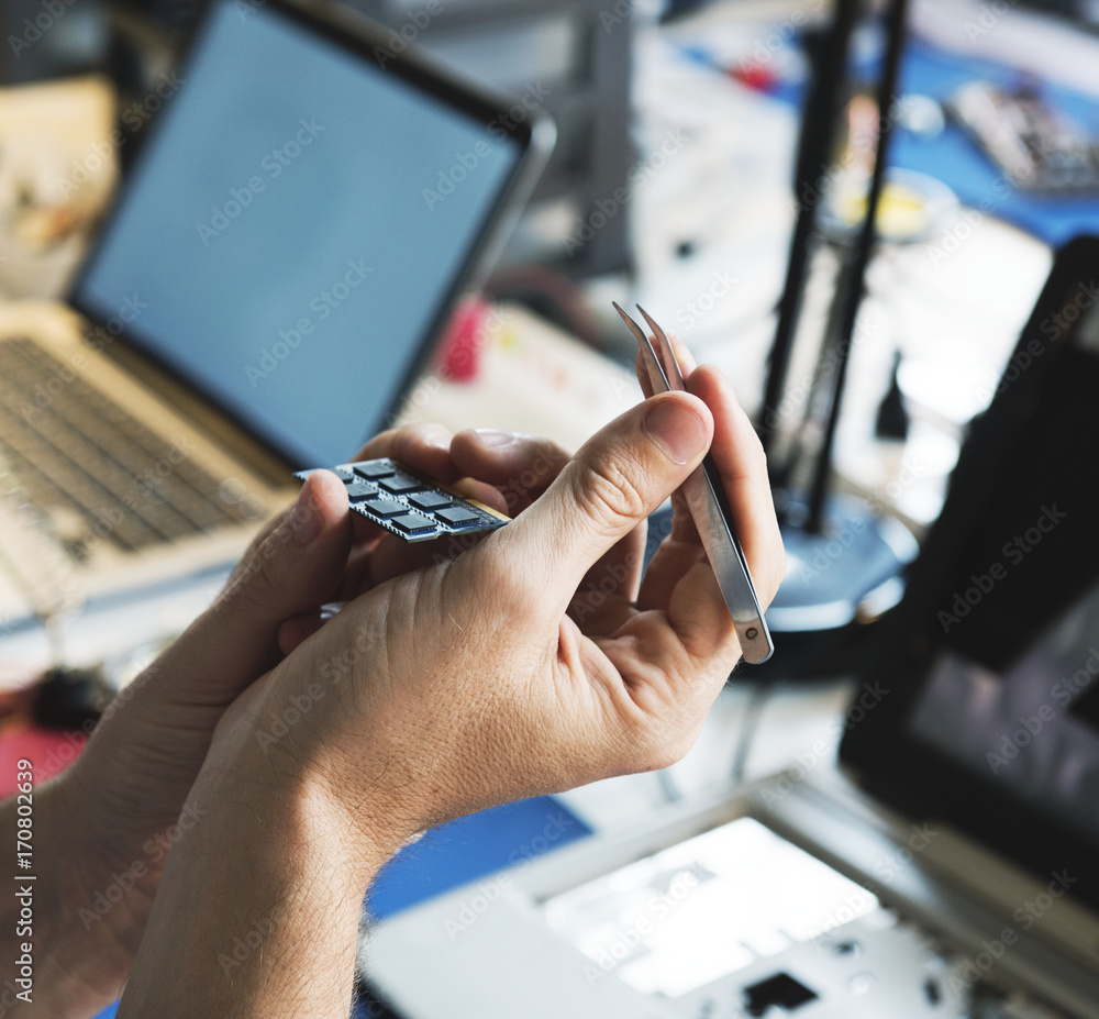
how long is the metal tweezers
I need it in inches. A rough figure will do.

4 inches

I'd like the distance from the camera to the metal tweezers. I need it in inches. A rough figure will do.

21 inches

